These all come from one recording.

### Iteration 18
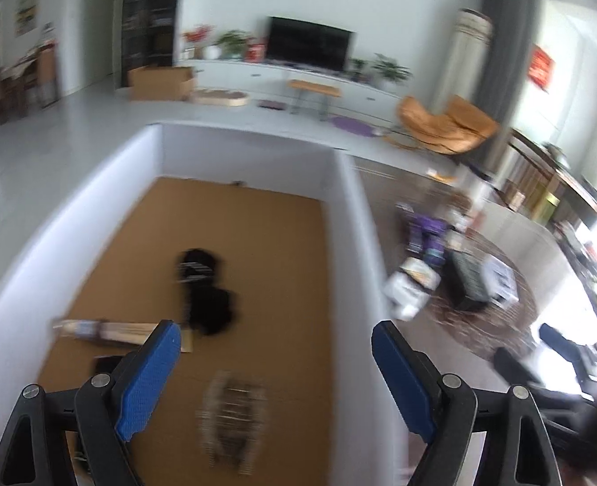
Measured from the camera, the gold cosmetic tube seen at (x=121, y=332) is 0.6 feet away.

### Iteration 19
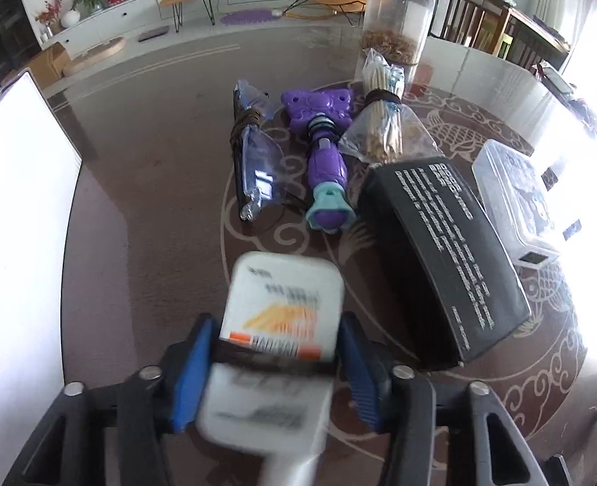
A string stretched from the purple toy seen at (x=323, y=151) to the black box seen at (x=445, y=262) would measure 0.3 feet.

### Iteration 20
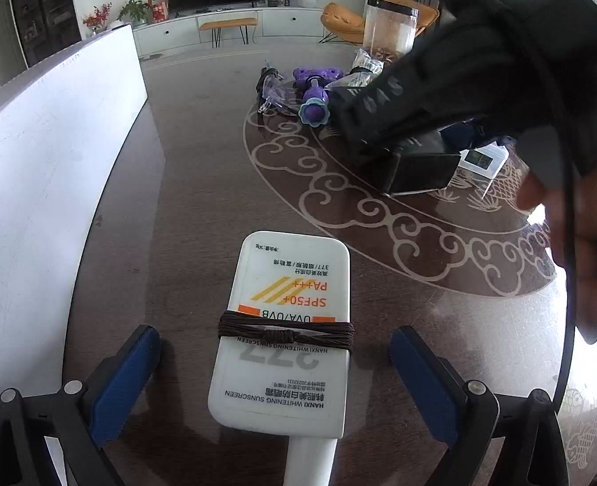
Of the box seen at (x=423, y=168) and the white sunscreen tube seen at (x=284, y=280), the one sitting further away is the box.
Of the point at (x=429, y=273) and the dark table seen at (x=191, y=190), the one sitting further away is the dark table seen at (x=191, y=190).
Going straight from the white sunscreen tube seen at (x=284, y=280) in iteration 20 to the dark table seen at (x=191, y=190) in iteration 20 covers 0.3 feet.
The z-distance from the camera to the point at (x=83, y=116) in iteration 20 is 0.4 feet.
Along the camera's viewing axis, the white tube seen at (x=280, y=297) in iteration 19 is 0.4 feet out.
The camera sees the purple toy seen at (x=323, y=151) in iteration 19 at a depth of 0.5 feet.
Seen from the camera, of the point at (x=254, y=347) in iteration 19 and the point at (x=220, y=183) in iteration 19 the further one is the point at (x=220, y=183) in iteration 19.
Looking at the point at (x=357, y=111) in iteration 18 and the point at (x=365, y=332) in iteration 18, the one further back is the point at (x=357, y=111) in iteration 18.
